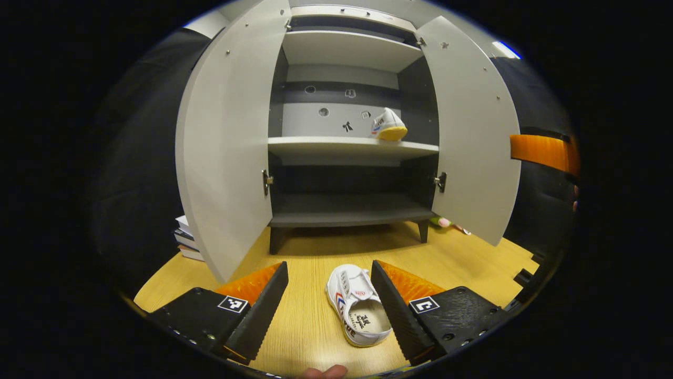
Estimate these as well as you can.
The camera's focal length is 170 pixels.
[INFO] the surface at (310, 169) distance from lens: 54.7 cm
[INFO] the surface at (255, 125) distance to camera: 25.9 cm
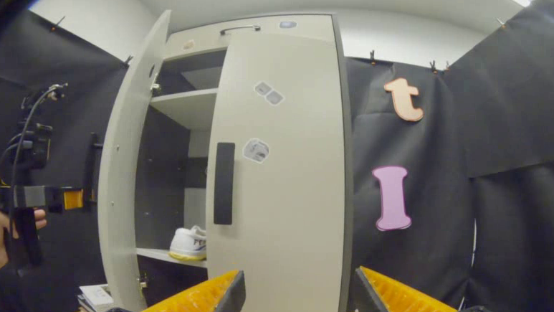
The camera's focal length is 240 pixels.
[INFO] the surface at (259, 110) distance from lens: 45.7 cm
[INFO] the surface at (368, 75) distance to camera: 112.6 cm
